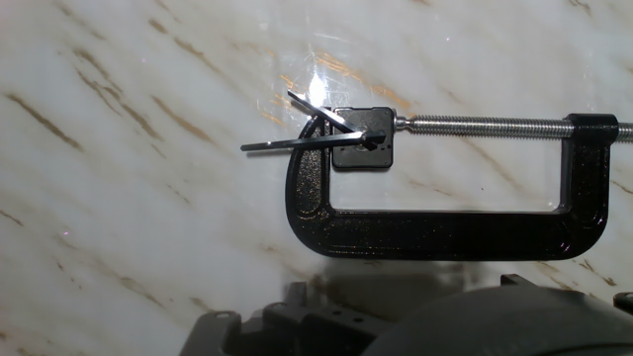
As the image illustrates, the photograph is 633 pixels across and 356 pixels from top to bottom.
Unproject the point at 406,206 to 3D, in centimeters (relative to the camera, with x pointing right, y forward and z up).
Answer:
(8.0, 42.8, -2.5)

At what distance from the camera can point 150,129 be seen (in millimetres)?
427

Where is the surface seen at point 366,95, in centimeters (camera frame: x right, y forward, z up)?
(4.2, 42.6, 8.0)

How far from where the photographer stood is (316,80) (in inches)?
16.75

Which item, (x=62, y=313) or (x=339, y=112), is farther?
(x=62, y=313)

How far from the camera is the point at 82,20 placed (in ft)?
1.393

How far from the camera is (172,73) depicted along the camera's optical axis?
426mm

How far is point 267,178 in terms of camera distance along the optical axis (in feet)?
1.404

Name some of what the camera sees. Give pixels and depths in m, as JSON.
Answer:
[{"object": "clock", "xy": [363, 141], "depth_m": 0.396}, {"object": "C-clamp", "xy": [446, 232], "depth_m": 0.418}]

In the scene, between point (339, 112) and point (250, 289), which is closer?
point (339, 112)

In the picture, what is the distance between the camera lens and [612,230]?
0.428m

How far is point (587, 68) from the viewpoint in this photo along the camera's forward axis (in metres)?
0.424

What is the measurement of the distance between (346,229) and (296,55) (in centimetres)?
17.1

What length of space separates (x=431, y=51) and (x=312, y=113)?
0.417ft

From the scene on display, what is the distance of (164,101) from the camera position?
42.6cm

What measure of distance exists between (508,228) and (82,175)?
0.405 metres

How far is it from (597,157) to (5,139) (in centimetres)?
55.7
